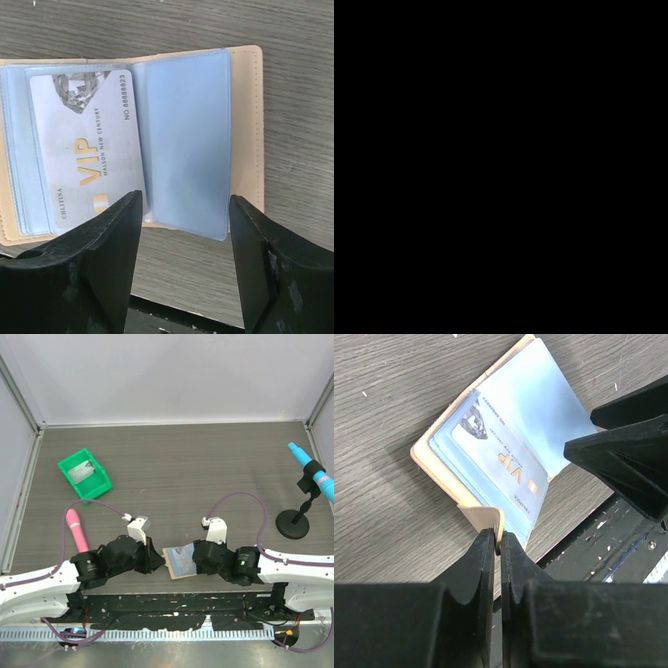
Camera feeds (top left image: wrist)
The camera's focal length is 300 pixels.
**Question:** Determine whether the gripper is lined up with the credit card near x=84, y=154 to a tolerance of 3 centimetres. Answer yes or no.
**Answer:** no

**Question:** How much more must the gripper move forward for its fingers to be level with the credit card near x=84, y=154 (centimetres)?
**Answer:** I'd say 2.9 centimetres.

